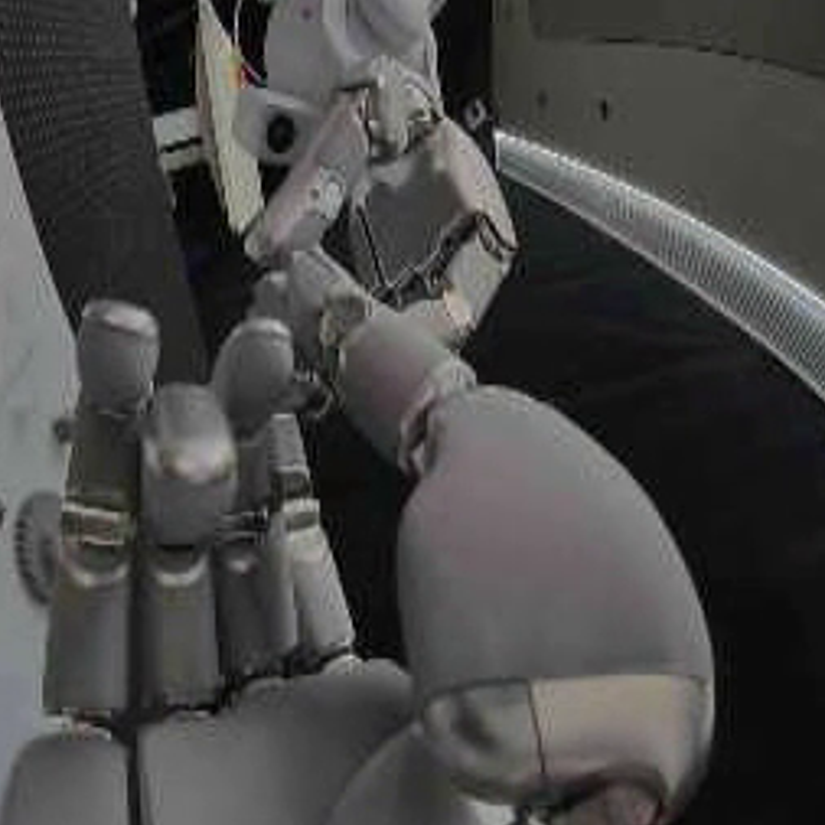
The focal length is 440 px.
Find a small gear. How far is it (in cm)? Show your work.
Location: (37, 526)
Edges: (37, 494), (37, 601)
Apparent size = 601 - 494 = 107 px
Actual size ≈ 5.3 cm
Distance = focal length * actual size / apparent size = 440 * 5.3 / 107 = 21.8 cm
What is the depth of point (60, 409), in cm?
27.0
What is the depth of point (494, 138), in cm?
217.7
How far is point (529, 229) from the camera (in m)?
1.678
